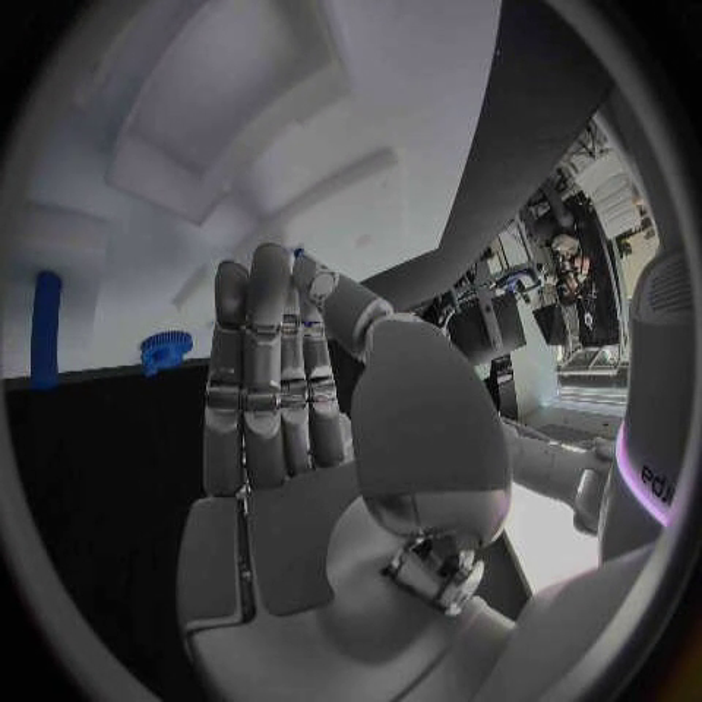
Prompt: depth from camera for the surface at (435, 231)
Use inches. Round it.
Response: 7 in

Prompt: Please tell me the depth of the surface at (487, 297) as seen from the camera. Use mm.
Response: 1002 mm

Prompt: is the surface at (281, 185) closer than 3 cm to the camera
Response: no

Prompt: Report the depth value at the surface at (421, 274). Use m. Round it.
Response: 0.32 m

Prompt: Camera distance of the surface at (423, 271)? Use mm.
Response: 299 mm

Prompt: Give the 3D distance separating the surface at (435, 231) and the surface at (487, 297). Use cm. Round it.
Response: 115 cm

